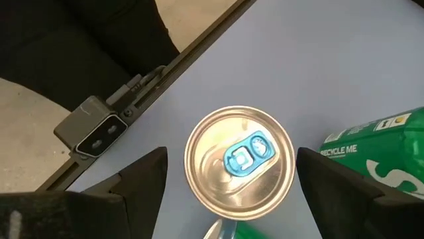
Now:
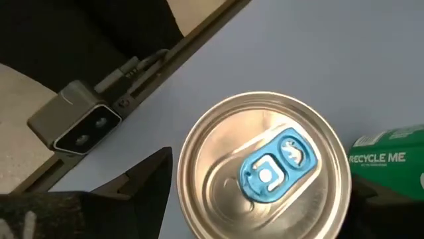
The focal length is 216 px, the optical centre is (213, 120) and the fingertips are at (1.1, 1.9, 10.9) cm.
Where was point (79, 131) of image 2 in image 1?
[95, 136]
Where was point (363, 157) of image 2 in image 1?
[330, 150]
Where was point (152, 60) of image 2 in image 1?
[151, 75]
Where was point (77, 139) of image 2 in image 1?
[92, 144]
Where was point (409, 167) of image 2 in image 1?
[359, 156]
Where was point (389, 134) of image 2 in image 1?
[348, 131]
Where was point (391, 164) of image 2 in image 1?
[348, 155]
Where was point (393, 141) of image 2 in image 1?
[349, 136]
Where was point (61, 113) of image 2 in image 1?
[81, 122]
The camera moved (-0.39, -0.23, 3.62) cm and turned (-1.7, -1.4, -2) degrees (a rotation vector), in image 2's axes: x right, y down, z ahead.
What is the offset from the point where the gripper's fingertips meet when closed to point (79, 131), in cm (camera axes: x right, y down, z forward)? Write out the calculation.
Match in image 1: (95, 136)
Lens distortion: small
Corrected for the turn = (95, 136) rotated by (1.7, 1.4, 2) degrees = (102, 125)
Disparity in x = 102 - 79 = 23 px
Pixels from centre = 102 - 213 = -111 px
Depth = (focal length * move right - pixels from centre * move ahead) / disparity = (216 * (-0.39) - (-111) * 3.62) / 23 = (-84.24 - (-401.82)) / 23 = 317.58 / 23 = 13.8 cm
Right of the camera = (x - centre x) * depth / focal length = (79 - 213) * 13.8 / 216 = -8.6 cm
Down from the camera = (y - centre y) * depth / focal length = (131 - 120) * 13.8 / 216 = 0.7 cm
Offset = (right, down, depth) - fingertips = (-8.6, 0.7, 13.8) - (1.1, 1.9, 10.9) = (-9.7, -1.2, 2.9) cm
Is that point where the fingertips would close? no
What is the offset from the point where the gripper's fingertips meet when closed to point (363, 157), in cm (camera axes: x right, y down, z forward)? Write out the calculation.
Match in image 1: (330, 150)
Lens distortion: small
Corrected for the turn = (330, 150) rotated by (1.7, 1.4, 2) degrees = (335, 148)
Disparity in x = 335 - 363 = -28 px
Pixels from centre = 335 - 213 = 122 px
Depth = (focal length * move right - pixels from centre * move ahead) / disparity = (216 * (-0.39) - 122 * 3.62) / (-28) = (-84.24 - 441.64) / (-28) = -525.88 / (-28) = 18.8 cm
Right of the camera = (x - centre x) * depth / focal length = (363 - 213) * 18.8 / 216 = 13.1 cm
Down from the camera = (y - centre y) * depth / focal length = (157 - 120) * 18.8 / 216 = 3.2 cm
Offset = (right, down, depth) - fingertips = (13.1, 3.2, 18.8) - (1.1, 1.9, 10.9) = (12.0, 1.3, 7.9) cm
Is that point where the fingertips would close? no
